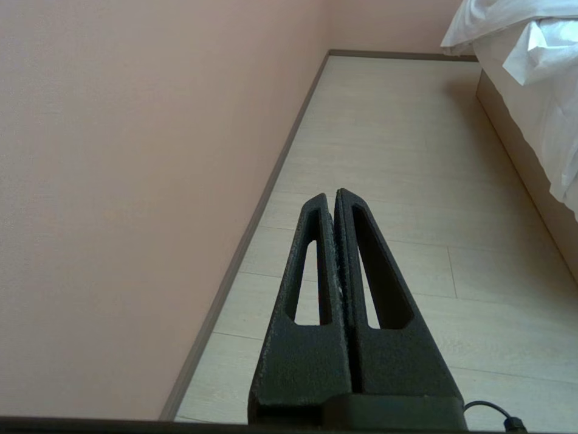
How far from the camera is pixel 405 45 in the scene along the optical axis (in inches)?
100.08

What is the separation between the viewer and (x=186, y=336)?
77.5 centimetres

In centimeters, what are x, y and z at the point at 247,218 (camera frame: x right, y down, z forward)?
(-11.5, 0.5, 110.5)

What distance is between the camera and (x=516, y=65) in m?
0.948

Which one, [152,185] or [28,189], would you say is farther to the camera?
[152,185]

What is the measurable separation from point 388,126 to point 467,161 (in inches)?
15.22

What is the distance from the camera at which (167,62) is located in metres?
0.597

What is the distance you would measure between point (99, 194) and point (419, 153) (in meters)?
1.292

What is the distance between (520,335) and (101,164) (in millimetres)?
887

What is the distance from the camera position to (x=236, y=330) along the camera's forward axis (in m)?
0.880

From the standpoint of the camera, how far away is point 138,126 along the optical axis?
541 millimetres

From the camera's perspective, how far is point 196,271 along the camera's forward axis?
78.6 cm

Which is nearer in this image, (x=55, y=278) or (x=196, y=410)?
(x=55, y=278)

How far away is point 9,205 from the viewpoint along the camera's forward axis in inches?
13.94

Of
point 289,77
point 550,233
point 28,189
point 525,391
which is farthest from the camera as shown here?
point 289,77

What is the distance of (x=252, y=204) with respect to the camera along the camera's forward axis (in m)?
1.133

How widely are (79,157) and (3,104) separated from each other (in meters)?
0.101

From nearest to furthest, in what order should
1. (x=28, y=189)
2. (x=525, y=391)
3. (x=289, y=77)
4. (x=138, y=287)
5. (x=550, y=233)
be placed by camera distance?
(x=28, y=189) < (x=138, y=287) < (x=525, y=391) < (x=550, y=233) < (x=289, y=77)

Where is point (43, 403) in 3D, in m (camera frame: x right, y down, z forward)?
(-0.259, 0.196, 0.416)

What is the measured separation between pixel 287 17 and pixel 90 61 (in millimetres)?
1044

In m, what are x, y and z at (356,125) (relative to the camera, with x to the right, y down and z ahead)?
(0.298, -0.401, 1.741)

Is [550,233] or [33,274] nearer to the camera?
[33,274]

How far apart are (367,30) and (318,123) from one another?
1.164 m
